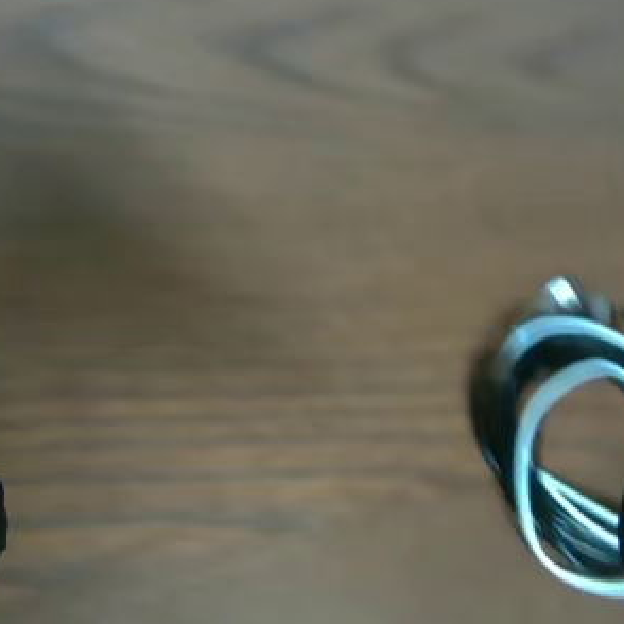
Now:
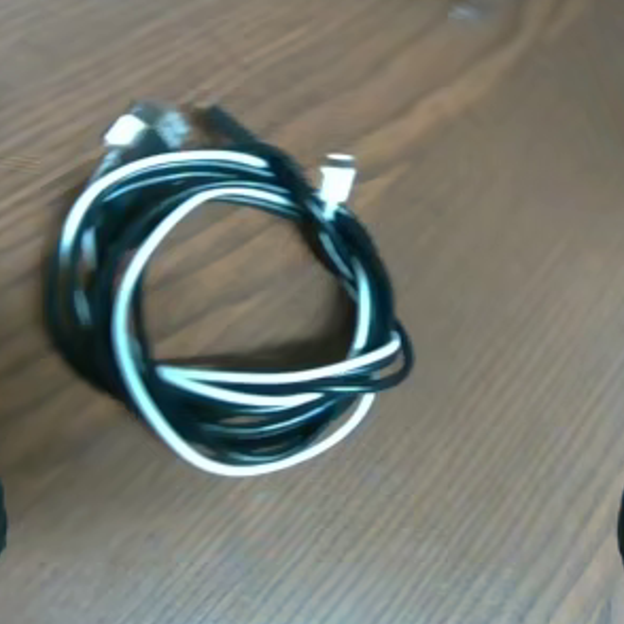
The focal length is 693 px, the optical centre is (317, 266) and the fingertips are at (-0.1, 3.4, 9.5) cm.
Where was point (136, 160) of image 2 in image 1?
[569, 316]
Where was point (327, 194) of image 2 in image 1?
out of view
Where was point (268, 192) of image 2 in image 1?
out of view
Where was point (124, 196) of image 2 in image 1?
[558, 341]
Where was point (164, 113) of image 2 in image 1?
[593, 291]
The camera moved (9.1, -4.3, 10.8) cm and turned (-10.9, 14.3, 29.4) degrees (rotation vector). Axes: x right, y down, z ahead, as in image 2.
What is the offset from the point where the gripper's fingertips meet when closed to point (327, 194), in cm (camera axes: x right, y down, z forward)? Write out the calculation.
Same point in image 1: out of view, so can't triangulate
Estimated depth ≈ 26.3 cm
Right of the camera = (x - centre x) × depth / focal length = (327 - 317) × 26.3 / 693 = 0.4 cm
Down from the camera = (y - centre y) × depth / focal length = (194 - 266) × 26.3 / 693 = -2.7 cm
From the fingertips = (right, down, depth) - fingertips = (0.4, -2.7, 26.3) - (-0.1, 3.4, 9.5) = (0.5, -6.1, 16.8) cm
Would the fingertips close on that exact spot? no
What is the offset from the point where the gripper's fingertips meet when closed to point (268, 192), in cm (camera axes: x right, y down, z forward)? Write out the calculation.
Same point in image 1: out of view, so can't triangulate
Estimated depth ≈ 27.6 cm
Right of the camera = (x - centre x) × depth / focal length = (268 - 317) × 27.6 / 693 = -2.0 cm
Down from the camera = (y - centre y) × depth / focal length = (192 - 266) × 27.6 / 693 = -2.9 cm
From the fingertips = (right, down, depth) - fingertips = (-2.0, -2.9, 27.6) - (-0.1, 3.4, 9.5) = (-1.9, -6.3, 18.1) cm
Would the fingertips close on that exact spot? no
